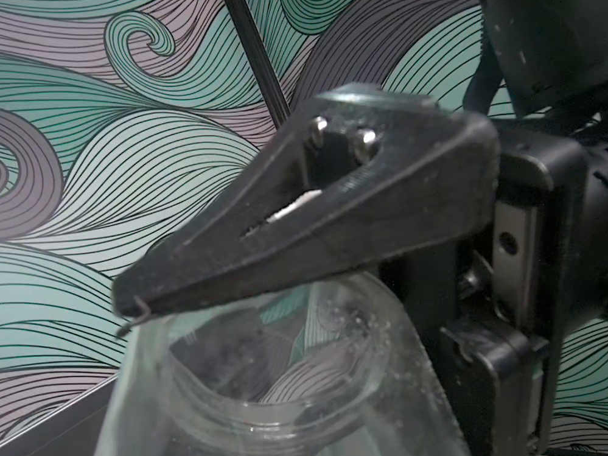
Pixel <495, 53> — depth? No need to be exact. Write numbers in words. seventeen centimetres
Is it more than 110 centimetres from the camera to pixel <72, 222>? no
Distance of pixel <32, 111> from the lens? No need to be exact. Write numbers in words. fifty-eight centimetres
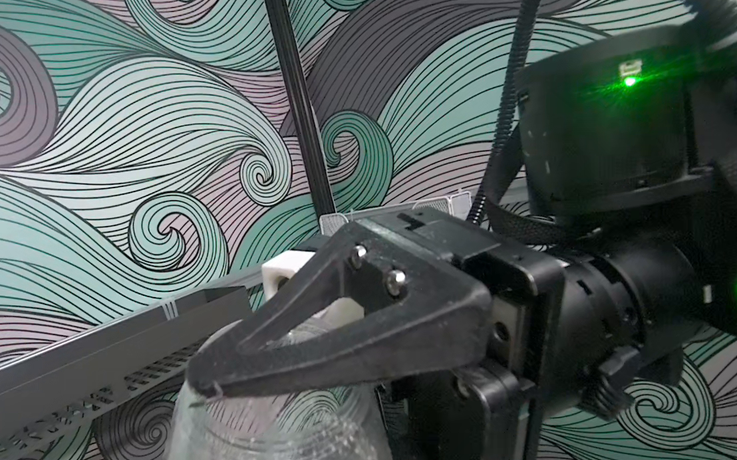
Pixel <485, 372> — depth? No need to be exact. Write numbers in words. fourteen centimetres
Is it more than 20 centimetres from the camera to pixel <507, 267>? no
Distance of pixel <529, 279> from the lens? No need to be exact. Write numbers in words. thirteen centimetres
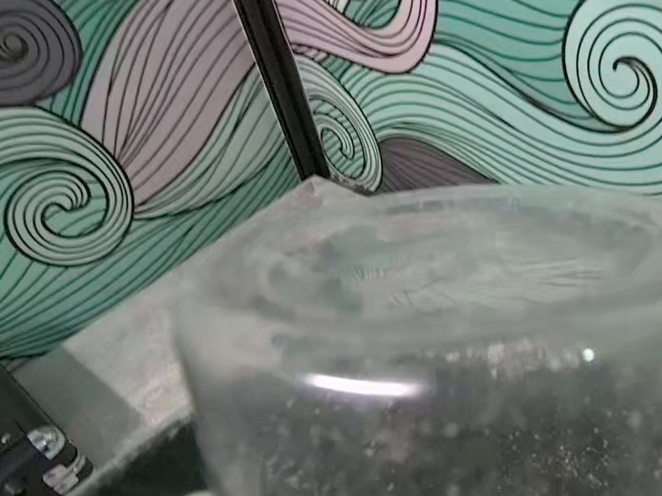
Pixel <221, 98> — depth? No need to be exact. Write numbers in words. sixty-eight centimetres
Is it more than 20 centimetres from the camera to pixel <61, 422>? yes
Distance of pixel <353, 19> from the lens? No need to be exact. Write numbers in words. fifty-nine centimetres
